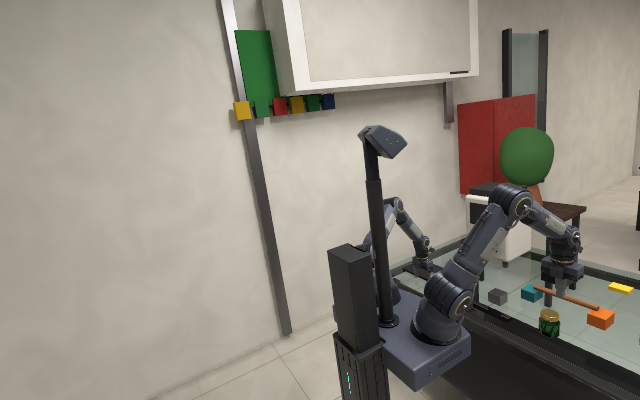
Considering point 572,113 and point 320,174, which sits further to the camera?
point 572,113

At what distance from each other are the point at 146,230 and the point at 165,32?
1269mm

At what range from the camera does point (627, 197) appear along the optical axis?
15.807 ft

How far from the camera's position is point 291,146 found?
2.50m

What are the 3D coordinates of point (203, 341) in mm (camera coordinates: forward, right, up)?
(2371, -875, -1063)

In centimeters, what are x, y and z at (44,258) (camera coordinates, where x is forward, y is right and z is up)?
(184.4, -160.9, -34.2)

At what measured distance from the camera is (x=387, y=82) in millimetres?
2438

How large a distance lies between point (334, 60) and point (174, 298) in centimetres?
200.8

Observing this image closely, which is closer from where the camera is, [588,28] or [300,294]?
[300,294]

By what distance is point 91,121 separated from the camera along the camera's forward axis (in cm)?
186.3

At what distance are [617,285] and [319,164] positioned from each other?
6.361 ft

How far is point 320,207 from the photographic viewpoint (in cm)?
270.7

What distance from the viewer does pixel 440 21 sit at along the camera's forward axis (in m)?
2.61

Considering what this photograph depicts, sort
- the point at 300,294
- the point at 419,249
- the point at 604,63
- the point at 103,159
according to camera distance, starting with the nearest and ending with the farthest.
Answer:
the point at 419,249
the point at 103,159
the point at 300,294
the point at 604,63

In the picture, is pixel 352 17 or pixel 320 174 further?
pixel 320 174

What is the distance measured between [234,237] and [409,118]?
1.97m

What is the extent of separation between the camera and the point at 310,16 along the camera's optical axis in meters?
2.06

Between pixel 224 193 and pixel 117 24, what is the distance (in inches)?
46.78

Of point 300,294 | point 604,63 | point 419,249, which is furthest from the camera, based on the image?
point 604,63

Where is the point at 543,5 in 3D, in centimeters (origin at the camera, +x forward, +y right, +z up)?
(384.8, 272.4, 237.1)

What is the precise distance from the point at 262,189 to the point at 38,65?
1.44 m

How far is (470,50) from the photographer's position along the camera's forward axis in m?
2.83

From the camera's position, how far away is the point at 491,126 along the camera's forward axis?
3050 millimetres
